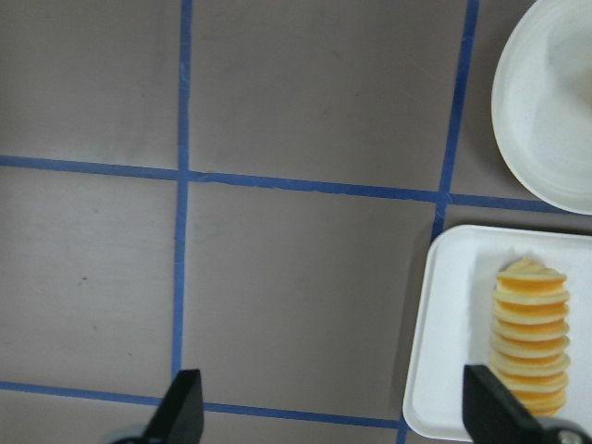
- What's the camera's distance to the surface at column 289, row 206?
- Roughly 39.7 cm from the viewpoint.
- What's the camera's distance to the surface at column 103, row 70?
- Roughly 37.7 cm from the viewpoint.
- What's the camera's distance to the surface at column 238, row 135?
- Roughly 38.5 cm from the viewpoint.
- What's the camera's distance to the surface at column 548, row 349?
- Roughly 36.6 cm from the viewpoint.
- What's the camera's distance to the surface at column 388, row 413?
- Roughly 43.8 cm from the viewpoint.
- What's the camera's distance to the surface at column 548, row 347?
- Roughly 36.6 cm from the viewpoint.
